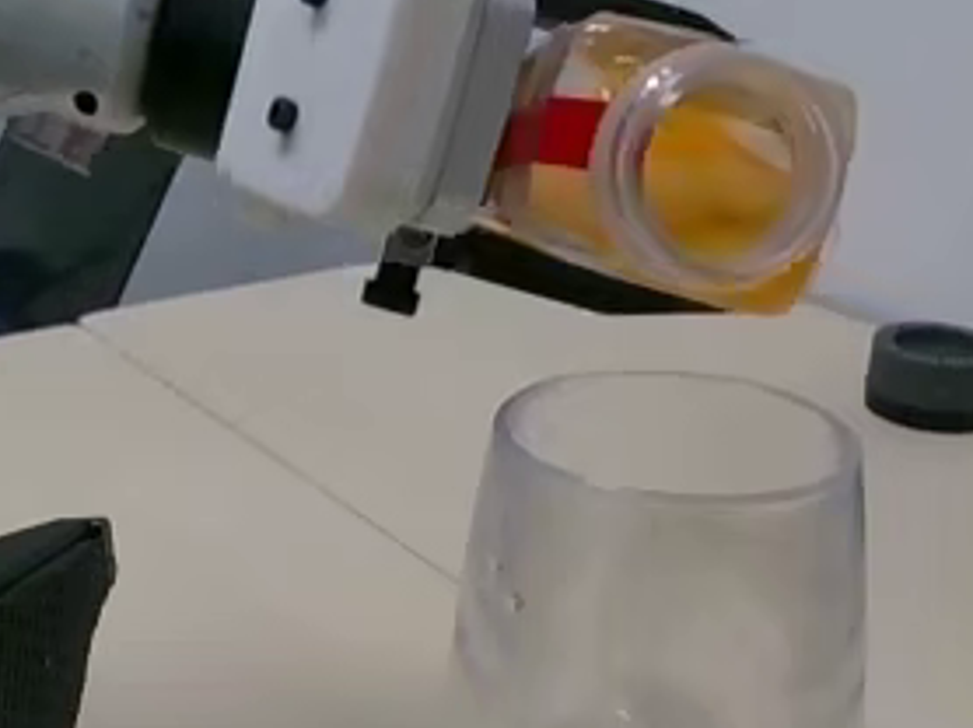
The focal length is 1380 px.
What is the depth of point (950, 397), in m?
0.655
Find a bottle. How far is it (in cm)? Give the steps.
Location: (670, 159)
Endpoints: (514, 109), (835, 209)
Span in the image = √((835 - 514)² + (209 - 109)²) = 336 px
Real span ≈ 5.8 cm
Distance = focal length × real span / span in the image = 1380 × 5.8 / 336 = 23.8 cm
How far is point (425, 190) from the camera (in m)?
0.231
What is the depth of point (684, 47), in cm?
23.1
